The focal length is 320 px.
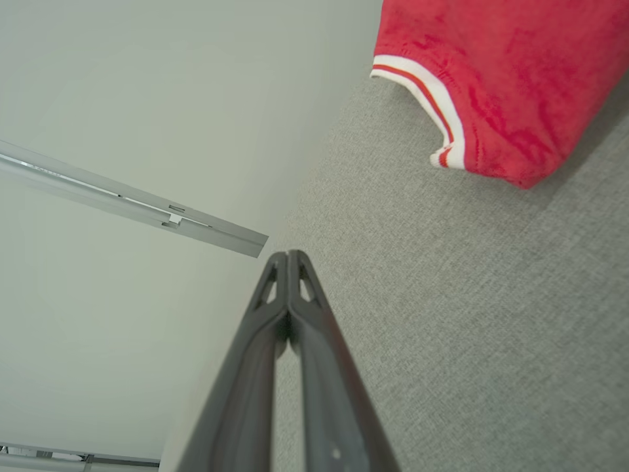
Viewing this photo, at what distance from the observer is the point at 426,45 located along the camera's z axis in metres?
0.211

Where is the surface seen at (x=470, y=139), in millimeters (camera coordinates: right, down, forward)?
(72, -45, 159)

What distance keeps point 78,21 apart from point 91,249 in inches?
18.46

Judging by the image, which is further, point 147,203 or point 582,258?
point 147,203

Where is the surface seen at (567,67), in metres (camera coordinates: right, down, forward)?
(0.098, -0.065, 0.133)

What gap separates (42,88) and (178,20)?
0.282 metres

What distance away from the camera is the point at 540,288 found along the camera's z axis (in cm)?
14.5

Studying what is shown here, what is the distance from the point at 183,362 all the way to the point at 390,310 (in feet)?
3.055

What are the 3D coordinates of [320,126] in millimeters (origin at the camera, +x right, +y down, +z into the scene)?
(11, -235, 701)

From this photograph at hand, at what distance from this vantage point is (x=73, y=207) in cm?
64.9

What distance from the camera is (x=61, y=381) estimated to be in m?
0.872

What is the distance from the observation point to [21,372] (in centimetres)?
81.9

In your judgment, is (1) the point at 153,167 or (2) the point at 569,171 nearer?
(2) the point at 569,171

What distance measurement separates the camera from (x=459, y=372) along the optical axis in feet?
0.526

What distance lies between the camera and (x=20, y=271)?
2.232ft

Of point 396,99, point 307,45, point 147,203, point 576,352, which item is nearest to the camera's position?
point 576,352

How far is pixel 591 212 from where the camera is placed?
139mm

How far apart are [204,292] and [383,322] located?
2.391ft

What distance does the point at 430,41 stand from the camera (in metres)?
0.208

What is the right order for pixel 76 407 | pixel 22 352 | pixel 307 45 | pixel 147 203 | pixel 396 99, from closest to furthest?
pixel 396 99 < pixel 307 45 < pixel 147 203 < pixel 22 352 < pixel 76 407

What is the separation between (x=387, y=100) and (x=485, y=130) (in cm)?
16.1

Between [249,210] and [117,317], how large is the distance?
0.472 meters

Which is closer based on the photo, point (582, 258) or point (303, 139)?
point (582, 258)
